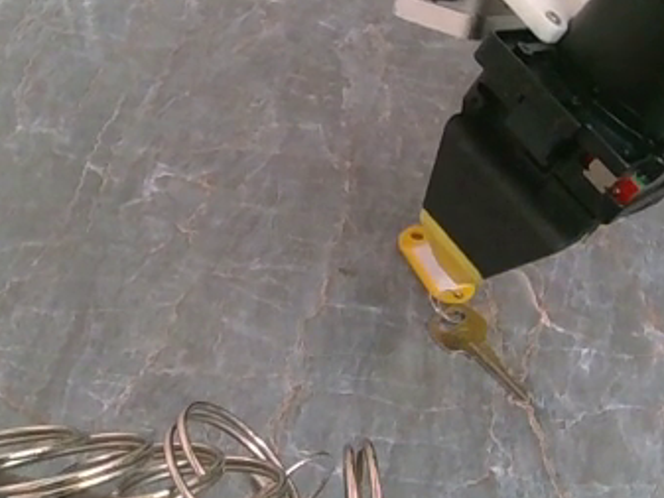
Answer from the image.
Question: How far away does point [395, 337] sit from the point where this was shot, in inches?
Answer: around 12.7 in

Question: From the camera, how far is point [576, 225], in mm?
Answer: around 253 mm

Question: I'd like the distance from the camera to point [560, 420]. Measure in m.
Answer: around 0.304 m

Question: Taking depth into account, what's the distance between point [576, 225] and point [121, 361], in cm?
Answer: around 17.4 cm

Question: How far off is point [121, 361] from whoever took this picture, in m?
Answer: around 0.296 m

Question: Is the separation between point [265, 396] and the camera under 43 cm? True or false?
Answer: true

